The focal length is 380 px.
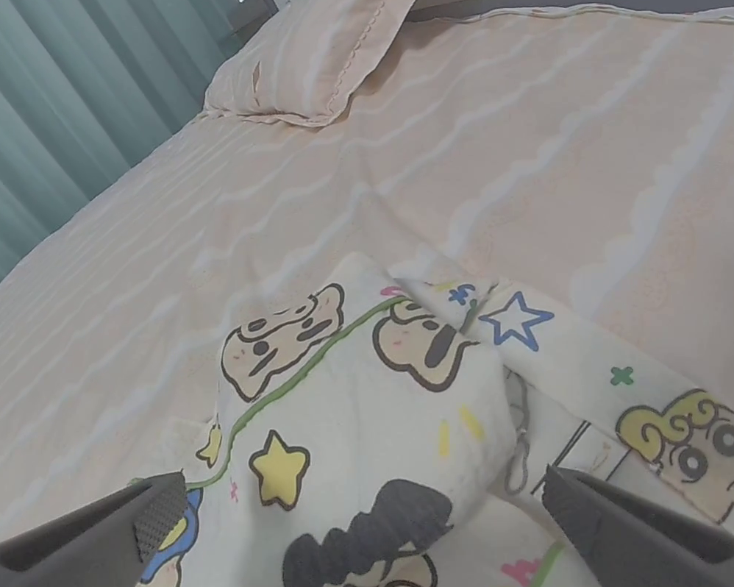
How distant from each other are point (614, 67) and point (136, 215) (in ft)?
2.054

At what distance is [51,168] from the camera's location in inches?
42.79

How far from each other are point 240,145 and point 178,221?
0.162 meters

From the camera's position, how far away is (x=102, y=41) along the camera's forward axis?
40.36 inches

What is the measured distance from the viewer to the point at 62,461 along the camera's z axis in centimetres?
19.6

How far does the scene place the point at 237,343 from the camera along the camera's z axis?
13.8cm

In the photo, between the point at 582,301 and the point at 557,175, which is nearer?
the point at 582,301

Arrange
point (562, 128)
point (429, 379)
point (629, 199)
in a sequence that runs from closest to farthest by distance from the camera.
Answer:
point (429, 379) → point (629, 199) → point (562, 128)

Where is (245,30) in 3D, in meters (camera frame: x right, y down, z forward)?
(-0.446, -0.973, 1.194)

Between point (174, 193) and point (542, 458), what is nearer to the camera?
point (542, 458)

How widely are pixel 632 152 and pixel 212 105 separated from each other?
2.875 feet

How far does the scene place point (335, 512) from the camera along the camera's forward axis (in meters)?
0.088

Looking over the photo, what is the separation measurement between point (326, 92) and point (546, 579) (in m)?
0.488

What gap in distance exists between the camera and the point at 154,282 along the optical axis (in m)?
0.310

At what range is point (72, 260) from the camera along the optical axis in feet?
1.823

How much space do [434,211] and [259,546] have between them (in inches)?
7.08

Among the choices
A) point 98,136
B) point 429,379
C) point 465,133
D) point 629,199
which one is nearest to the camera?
point 429,379

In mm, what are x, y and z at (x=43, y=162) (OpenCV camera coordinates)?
(-1166, -472, 1064)

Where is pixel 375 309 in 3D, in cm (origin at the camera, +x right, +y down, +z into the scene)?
(0.3, 0.5, 12.0)

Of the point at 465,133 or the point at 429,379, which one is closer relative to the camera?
the point at 429,379

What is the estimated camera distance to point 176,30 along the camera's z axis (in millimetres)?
1177

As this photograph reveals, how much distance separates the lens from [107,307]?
1.068 feet

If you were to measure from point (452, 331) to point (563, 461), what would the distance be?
0.053 m
